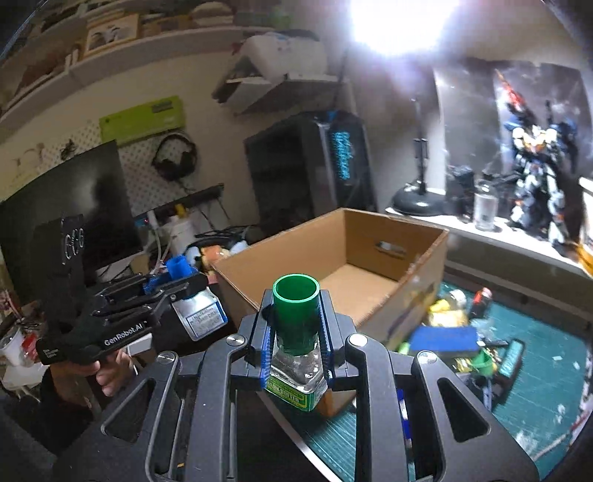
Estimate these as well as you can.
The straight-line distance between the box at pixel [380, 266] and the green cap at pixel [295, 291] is 46.1 centimeters.
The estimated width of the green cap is 2.0 centimeters.
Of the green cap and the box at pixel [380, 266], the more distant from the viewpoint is the box.
